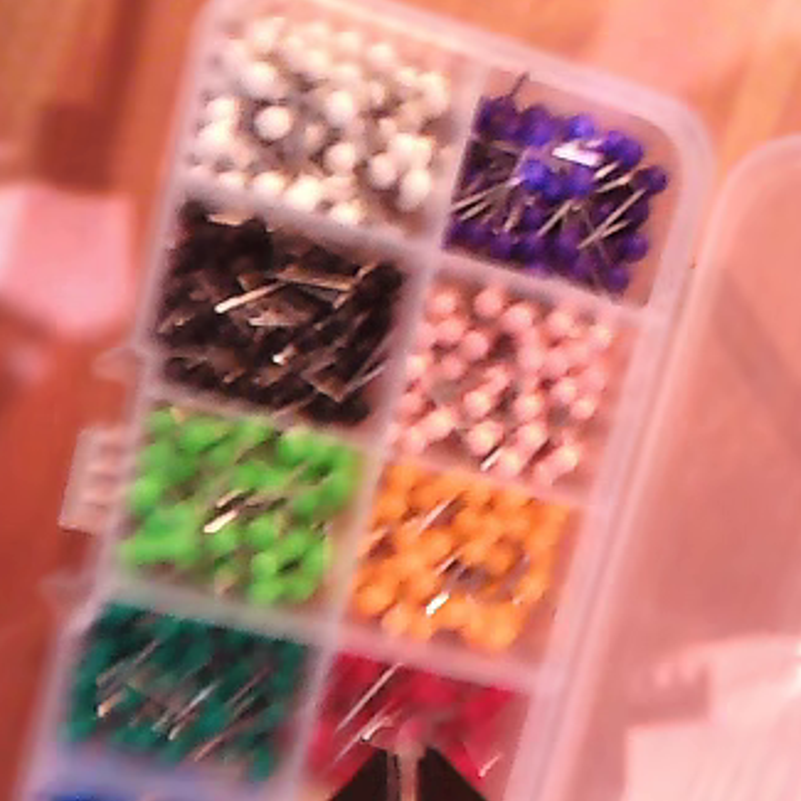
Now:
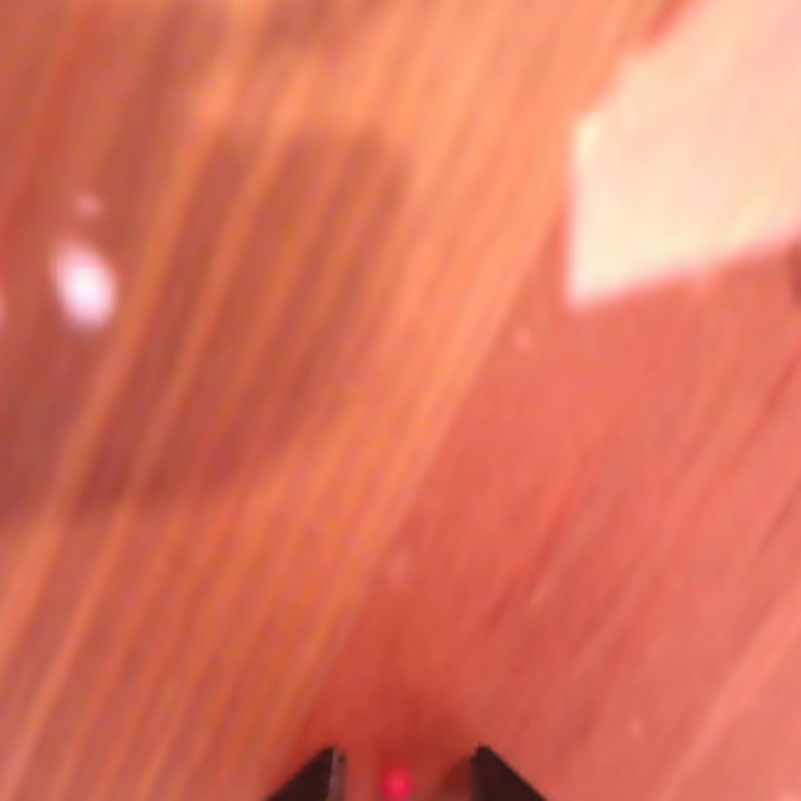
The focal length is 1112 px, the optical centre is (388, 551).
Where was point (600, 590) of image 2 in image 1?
out of view
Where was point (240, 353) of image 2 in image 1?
out of view
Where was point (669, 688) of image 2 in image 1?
out of view
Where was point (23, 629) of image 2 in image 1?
out of view
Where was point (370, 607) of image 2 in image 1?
out of view
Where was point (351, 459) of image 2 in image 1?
out of view
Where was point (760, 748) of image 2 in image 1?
out of view
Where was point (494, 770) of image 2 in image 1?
on the gripper
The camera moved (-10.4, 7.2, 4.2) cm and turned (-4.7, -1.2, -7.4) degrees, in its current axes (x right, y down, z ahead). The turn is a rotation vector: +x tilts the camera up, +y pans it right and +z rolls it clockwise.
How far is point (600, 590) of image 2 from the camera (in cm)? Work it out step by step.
In image 1: out of view, so can't triangulate
Depth ≈ 12.9 cm
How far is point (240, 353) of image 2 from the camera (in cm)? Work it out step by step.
In image 1: out of view, so can't triangulate
Depth ≈ 11.7 cm
